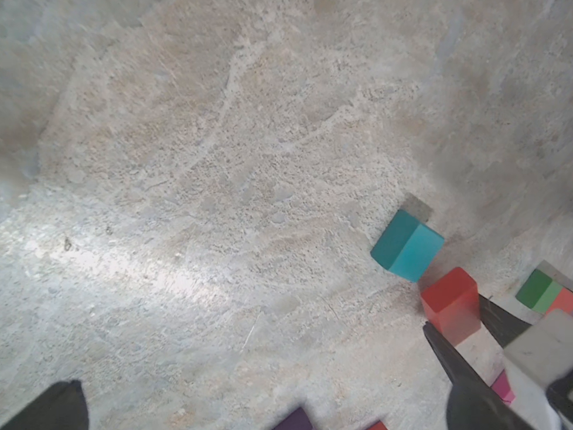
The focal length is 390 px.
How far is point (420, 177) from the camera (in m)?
0.21
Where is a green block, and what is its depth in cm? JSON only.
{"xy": [539, 282], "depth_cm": 32.6}
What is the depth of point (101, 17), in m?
0.11
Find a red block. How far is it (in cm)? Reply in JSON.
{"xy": [449, 299], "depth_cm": 24.0}
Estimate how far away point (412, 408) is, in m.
0.33
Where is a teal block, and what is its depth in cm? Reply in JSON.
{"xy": [406, 248], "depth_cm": 20.3}
